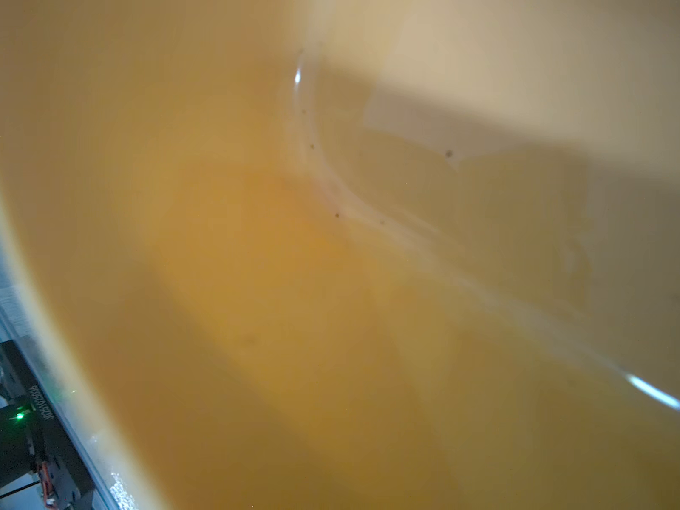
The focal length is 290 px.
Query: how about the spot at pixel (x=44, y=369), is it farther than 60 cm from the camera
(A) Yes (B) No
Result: (B)
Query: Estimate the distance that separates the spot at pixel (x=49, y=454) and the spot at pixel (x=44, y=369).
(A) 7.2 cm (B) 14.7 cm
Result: (A)
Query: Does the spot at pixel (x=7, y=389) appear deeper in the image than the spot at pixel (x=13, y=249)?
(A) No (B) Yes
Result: (B)
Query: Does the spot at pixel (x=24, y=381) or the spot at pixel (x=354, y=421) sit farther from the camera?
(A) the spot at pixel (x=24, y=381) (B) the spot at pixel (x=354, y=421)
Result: (A)
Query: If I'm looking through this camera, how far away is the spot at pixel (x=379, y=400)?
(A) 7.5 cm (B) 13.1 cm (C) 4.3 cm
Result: (A)
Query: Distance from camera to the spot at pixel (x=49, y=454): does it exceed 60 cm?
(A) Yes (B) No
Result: (B)
